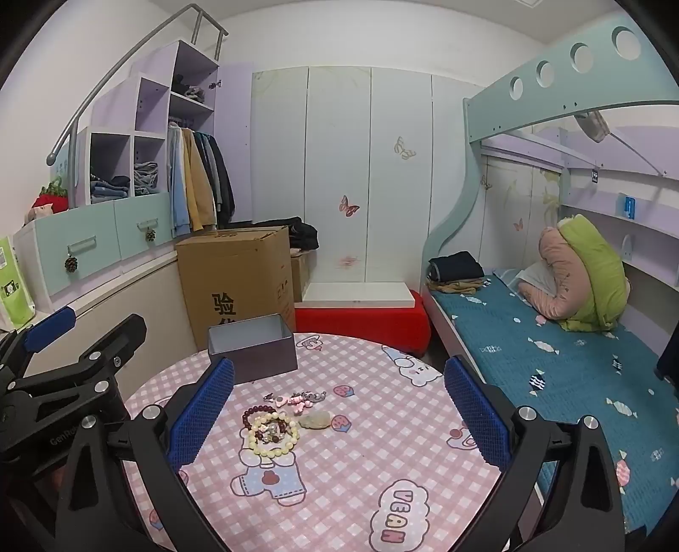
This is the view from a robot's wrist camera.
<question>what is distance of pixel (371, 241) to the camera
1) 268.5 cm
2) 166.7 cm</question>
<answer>2</answer>
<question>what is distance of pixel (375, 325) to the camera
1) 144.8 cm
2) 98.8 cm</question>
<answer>1</answer>
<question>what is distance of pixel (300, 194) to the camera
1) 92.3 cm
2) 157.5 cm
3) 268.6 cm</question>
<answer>2</answer>
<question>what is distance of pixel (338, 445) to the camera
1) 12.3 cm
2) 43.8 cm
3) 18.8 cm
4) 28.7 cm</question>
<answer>4</answer>
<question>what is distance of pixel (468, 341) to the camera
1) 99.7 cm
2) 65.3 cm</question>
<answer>1</answer>
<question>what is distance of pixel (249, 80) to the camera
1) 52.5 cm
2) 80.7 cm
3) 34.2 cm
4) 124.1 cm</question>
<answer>4</answer>
